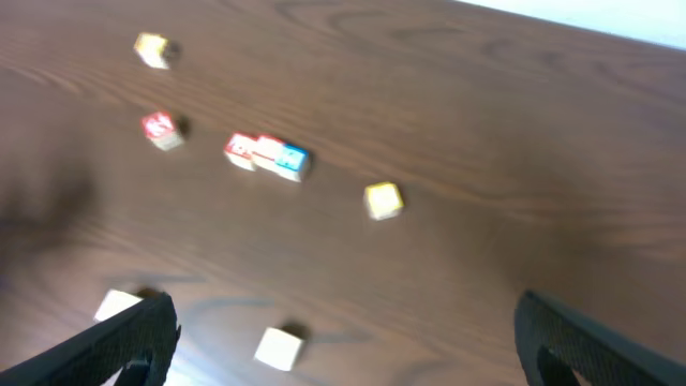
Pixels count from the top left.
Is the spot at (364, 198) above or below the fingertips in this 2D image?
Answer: above
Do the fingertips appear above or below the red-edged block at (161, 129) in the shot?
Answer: below
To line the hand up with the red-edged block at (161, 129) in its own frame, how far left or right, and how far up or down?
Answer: left: 226 mm; down: 38 mm
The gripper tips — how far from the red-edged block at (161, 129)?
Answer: 422 mm
